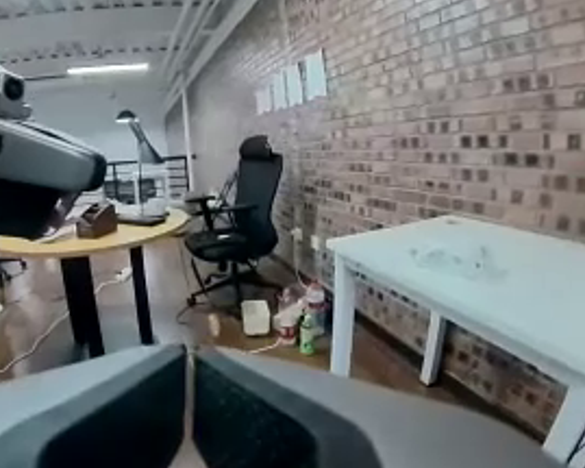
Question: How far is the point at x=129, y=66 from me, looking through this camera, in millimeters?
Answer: 3818 millimeters

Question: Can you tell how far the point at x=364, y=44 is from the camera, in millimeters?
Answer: 1539 millimeters

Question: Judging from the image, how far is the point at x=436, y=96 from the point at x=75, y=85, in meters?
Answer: 4.946 meters

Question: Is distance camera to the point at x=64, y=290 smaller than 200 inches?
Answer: yes

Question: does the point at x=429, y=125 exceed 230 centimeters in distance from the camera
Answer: no

